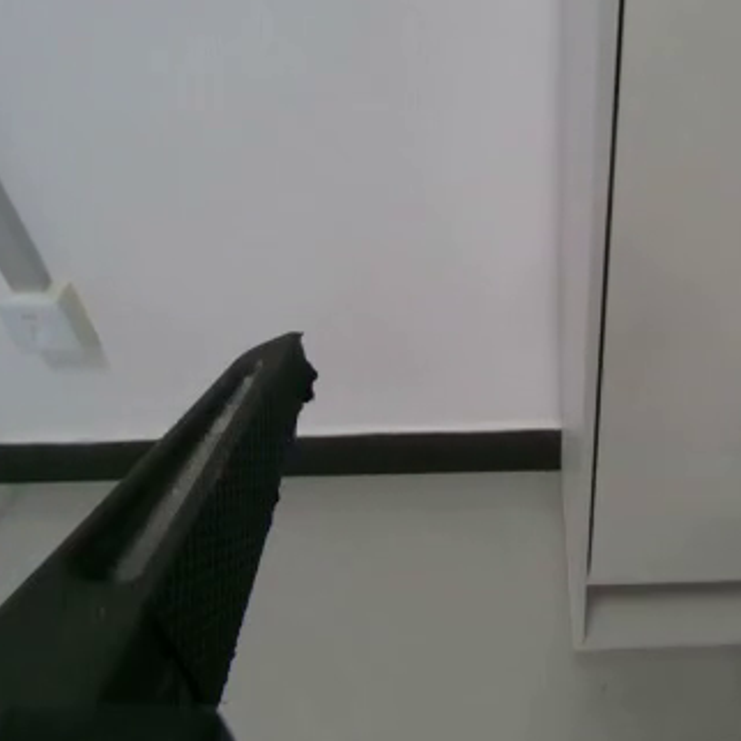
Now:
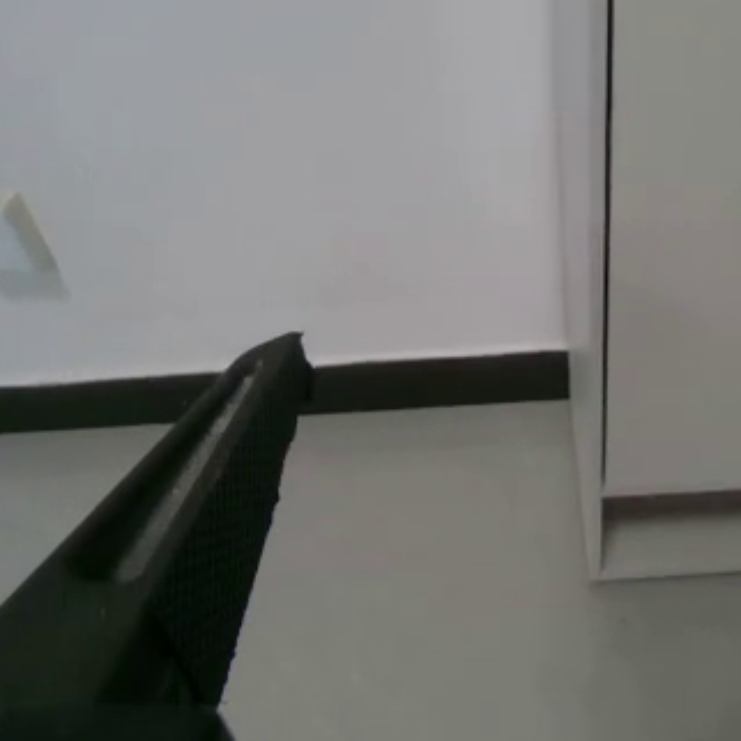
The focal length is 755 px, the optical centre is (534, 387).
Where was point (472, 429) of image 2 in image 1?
[471, 496]
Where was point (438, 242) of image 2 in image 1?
[448, 337]
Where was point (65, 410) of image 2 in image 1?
[98, 464]
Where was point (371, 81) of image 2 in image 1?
[396, 206]
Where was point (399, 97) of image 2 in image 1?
[420, 220]
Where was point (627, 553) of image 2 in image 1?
[610, 626]
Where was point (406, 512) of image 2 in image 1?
[409, 574]
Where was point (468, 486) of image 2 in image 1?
[466, 552]
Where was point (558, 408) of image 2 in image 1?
[550, 478]
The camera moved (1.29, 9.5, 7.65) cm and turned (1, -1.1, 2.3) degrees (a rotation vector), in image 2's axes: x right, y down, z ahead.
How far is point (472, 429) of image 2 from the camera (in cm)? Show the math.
In image 1: (471, 496)
Lens distortion: small
Corrected for the turn = (471, 496) rotated by (-1, 1.1, -2.3) degrees = (490, 511)
Parallax in y = 511 - 429 = 82 px
Pixels from centre = 511 - 387 = 124 px
Depth = (focal length * move down - pixels from centre * move ahead) / parallax = (755 * 9.5 - 124 * 7.65) / 82 = (7172.5 - 948.6) / 82 = 6223.9 / 82 = 75.9 cm
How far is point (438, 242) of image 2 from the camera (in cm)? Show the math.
In image 1: (448, 337)
Lens distortion: small
Corrected for the turn = (448, 337) rotated by (-1, 1.1, -2.3) degrees = (461, 353)
Parallax in y = 353 - 242 = 111 px
Pixels from centre = 353 - 387 = -34 px
Depth = (focal length * move down - pixels from centre * move ahead) / parallax = (755 * 9.5 - (-34) * 7.65) / 111 = (7172.5 - (-260.1)) / 111 = 7432.6 / 111 = 67.0 cm
